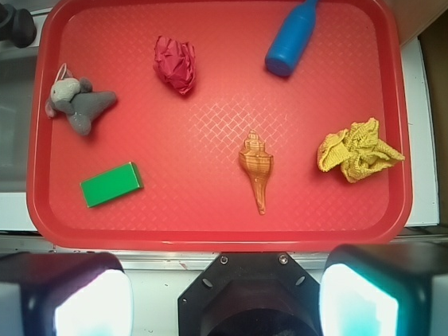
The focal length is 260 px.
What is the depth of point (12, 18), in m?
0.277
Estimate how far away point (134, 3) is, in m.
0.297
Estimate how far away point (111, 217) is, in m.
0.282
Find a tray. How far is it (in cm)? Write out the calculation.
Pixel: (213, 227)
Opposite edges: (33, 115), (406, 115)
Size in the image = 406 - 33 = 373 px
Actual size ≈ 40.1 cm
Distance from the camera = focal length * actual size / size in the image = 260 * 40.1 / 373 = 28.0 cm
